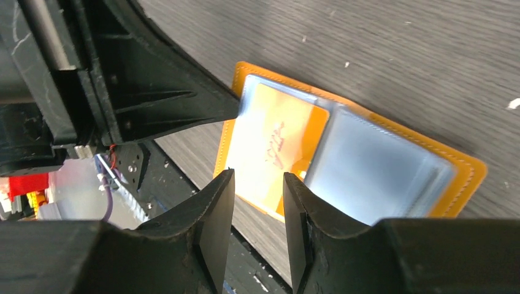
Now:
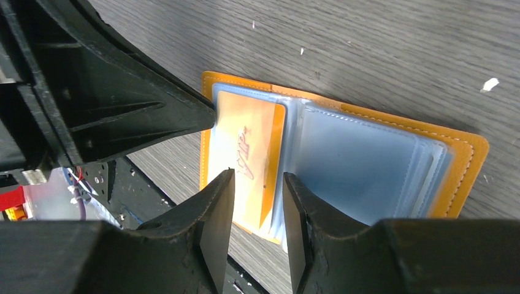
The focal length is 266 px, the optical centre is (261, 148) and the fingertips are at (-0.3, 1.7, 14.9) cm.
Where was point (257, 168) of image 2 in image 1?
[288, 159]
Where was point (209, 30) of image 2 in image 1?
[261, 40]
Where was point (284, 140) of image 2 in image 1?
[322, 141]
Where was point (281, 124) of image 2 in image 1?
[321, 126]
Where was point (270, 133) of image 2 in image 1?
[304, 130]
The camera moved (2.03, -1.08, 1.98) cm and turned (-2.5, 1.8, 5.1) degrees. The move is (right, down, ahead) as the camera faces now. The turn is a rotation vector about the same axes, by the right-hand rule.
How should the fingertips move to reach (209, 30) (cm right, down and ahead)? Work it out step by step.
Same point in image 1: (261, 40)
Lens distortion: small
With the camera's turn undone = (261, 40) rotated by (2.5, -1.8, -5.1) degrees = (242, 27)
Shift in x = 242 - 209 = 33 px
Pixels from centre = 242 - 261 = -19 px
Depth = (focal length × move right - pixels from centre × move ahead) / shift = (266 × 2.03 - (-19) × 1.98) / 33 = (539.98 - (-37.62)) / 33 = 577.6 / 33 = 17.5 cm
Right of the camera = (x - centre x) × depth / focal length = (209 - 261) × 17.5 / 266 = -3.4 cm
Down from the camera = (y - centre y) × depth / focal length = (30 - 148) × 17.5 / 266 = -7.8 cm
From the fingertips = (right, down, depth) - fingertips = (-3.4, -7.8, 17.5) - (-0.3, 1.7, 14.9) = (-3.1, -9.5, 2.6) cm
If I closed now, would that point be between the fingertips? no
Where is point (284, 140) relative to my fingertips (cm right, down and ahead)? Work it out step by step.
Same point in image 1: (322, 141)
Lens distortion: small
With the camera's turn undone = (322, 141) rotated by (2.5, -1.8, -5.1) degrees = (312, 124)
Shift in x = 312 - 284 = 28 px
Pixels from centre = 312 - 261 = 51 px
Depth = (focal length × move right - pixels from centre × move ahead) / shift = (266 × 2.03 - 51 × 1.98) / 28 = (539.98 - 100.98) / 28 = 439 / 28 = 15.7 cm
Right of the camera = (x - centre x) × depth / focal length = (284 - 261) × 15.7 / 266 = 1.4 cm
Down from the camera = (y - centre y) × depth / focal length = (140 - 148) × 15.7 / 266 = -0.5 cm
From the fingertips = (right, down, depth) - fingertips = (1.4, -0.5, 15.7) - (-0.3, 1.7, 14.9) = (1.7, -2.2, 0.8) cm
If I closed now, would that point be between the fingertips? no
